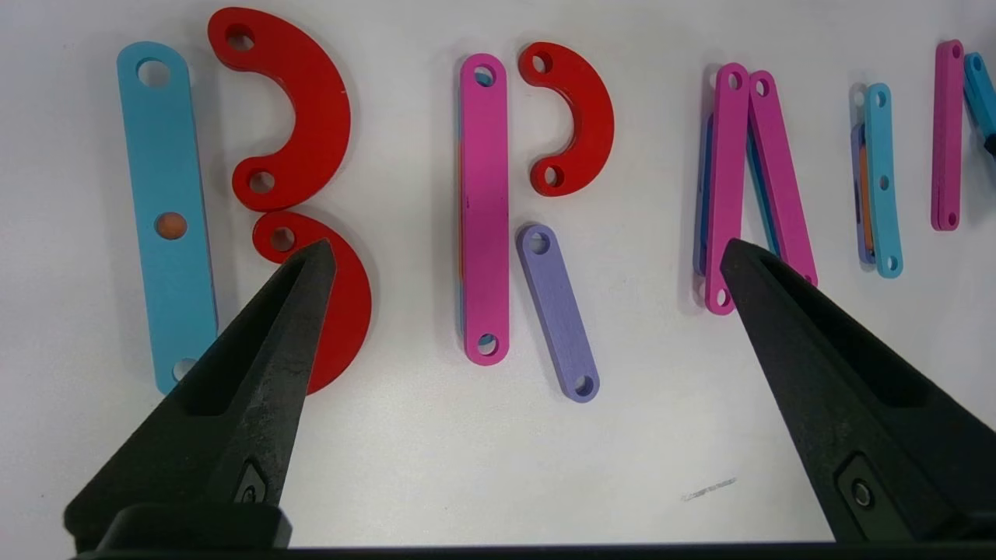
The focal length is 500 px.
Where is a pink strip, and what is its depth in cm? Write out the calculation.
Location: (484, 210)
Edges: (482, 53), (485, 365)
Apparent size = sqrt((485 - 482)^2 + (365 - 53)^2) = 312 px
True size: about 13.1 cm
Distance from the camera = focal length * true size / apparent size = 500 * 13.1 / 312 = 21.0 cm
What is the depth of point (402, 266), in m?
0.211
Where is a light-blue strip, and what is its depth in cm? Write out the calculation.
Location: (165, 210)
Edges: (149, 42), (187, 360)
Apparent size = sqrt((187 - 149)^2 + (360 - 42)^2) = 320 px
True size: about 10.7 cm
Distance from the camera = focal length * true size / apparent size = 500 * 10.7 / 320 = 16.7 cm
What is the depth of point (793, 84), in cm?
29.1
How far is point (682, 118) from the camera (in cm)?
26.2
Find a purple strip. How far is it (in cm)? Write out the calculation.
Location: (559, 311)
Edges: (530, 223), (586, 401)
Apparent size = sqrt((586 - 530)^2 + (401 - 223)^2) = 187 px
True size: about 8.8 cm
Distance from the camera = focal length * true size / apparent size = 500 * 8.8 / 187 = 23.5 cm
